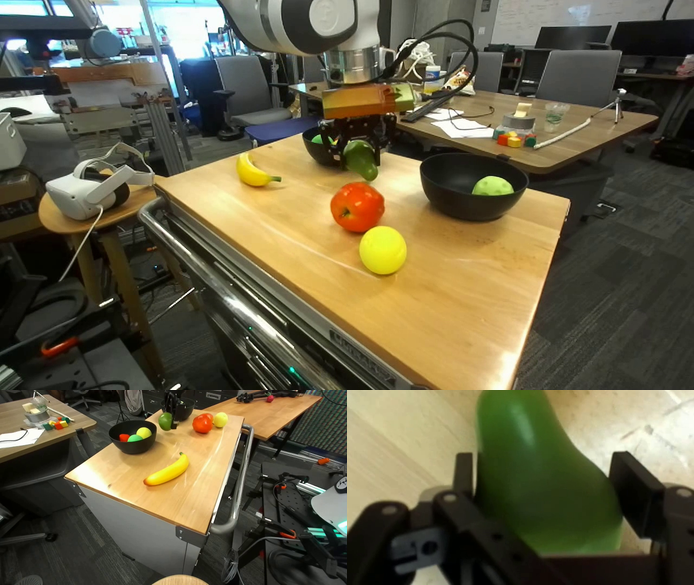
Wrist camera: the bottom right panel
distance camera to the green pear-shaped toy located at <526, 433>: 148 mm
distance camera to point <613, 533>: 150 mm
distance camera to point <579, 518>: 143 mm
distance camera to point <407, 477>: 214 mm
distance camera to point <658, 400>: 188 mm
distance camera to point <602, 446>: 204 mm
